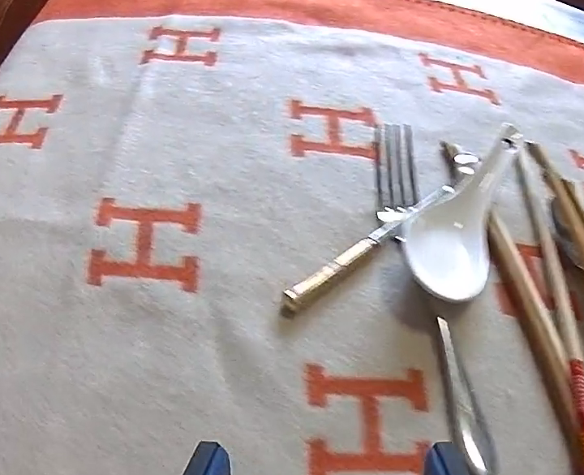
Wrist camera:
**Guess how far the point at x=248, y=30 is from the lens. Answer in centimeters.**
30.8 cm.

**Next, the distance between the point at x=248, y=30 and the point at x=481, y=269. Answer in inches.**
8.3 in.

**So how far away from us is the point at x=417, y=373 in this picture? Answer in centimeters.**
18.3 cm.

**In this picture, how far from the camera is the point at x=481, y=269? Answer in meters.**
0.210 m.

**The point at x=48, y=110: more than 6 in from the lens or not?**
Yes.

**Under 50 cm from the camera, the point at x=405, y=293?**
Yes.

